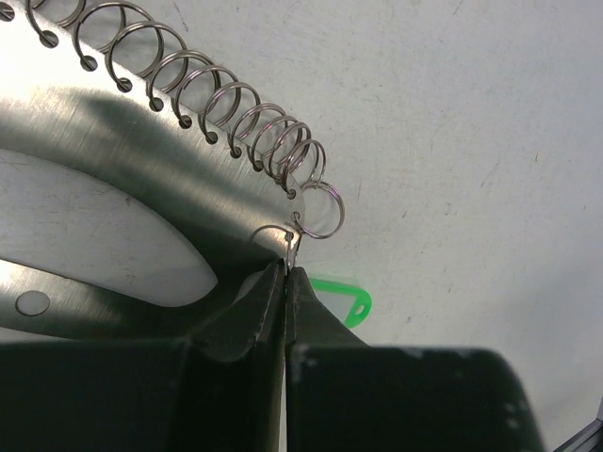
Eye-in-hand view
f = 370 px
point x=375, y=404 observed depth: 30 millimetres
straight-line distance point x=333, y=125 to point x=337, y=259: 60 millimetres
point x=245, y=430 distance from viewpoint: 62 millimetres
point x=337, y=259 depth estimate: 173 millimetres
viewer distance to point x=588, y=37: 259 millimetres
point x=575, y=287 z-depth: 350 millimetres
distance from camera to point x=333, y=125: 156 millimetres
point x=222, y=236 depth value: 137 millimetres
